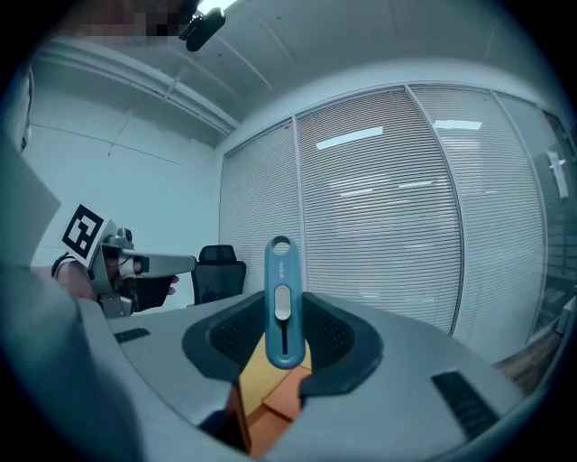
Depth estimate for the spot at (304, 246), please. Measure in cm. Reply in plain English.
Answer: Around 100.8 centimeters.
Is the spot at (320, 274) nearer than 60 centimeters to the camera or not?
Answer: No
how far away is the spot at (248, 214) from the spot at (267, 170)
Measure in cm. Reply in plain English.
Answer: They're about 47.8 centimeters apart.
